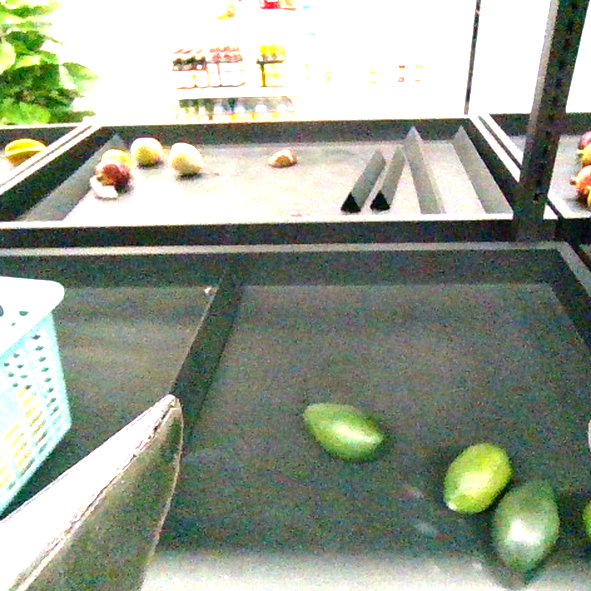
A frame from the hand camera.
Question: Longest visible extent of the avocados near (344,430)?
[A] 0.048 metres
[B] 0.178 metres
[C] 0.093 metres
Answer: C

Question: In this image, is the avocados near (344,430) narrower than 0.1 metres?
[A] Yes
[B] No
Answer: A

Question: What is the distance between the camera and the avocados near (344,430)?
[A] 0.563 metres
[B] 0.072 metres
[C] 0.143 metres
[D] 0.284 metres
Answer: A

